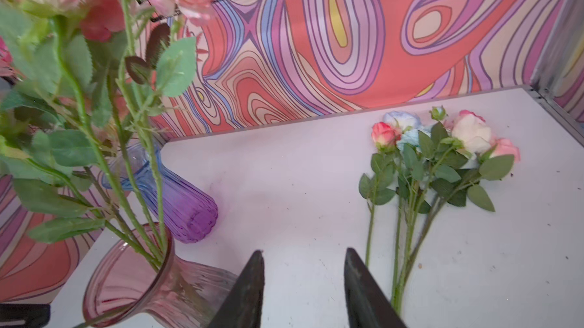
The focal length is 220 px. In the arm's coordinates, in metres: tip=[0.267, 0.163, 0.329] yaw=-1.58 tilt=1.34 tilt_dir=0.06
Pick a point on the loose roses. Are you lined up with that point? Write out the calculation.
Loose roses: pixel (426, 164)
Spot straight below the gripper: below the image
Error right in the image ~ 0.176 m
Error up in the image ~ 0.244 m
Image right, in the arm's axes = (cos(yaw), sin(yaw)) = (cos(-1.58), sin(-1.58)) = (-0.009, -1.000)
Image up, in the arm's axes = (-sin(yaw), cos(yaw)) = (1.000, -0.009)
Move = error right * image right + error up * image up = 0.176 * (-0.009, -1.000) + 0.244 * (1.000, -0.009) = (0.242, -0.178) m
Goal = tip + move = (0.267, 0.163) + (0.242, -0.178) = (0.509, -0.015) m
Length of the move = sqrt(0.242**2 + (-0.178)**2) = 0.300 m
Lined up (within 0.02 m)? 0.300 >= 0.02, so no
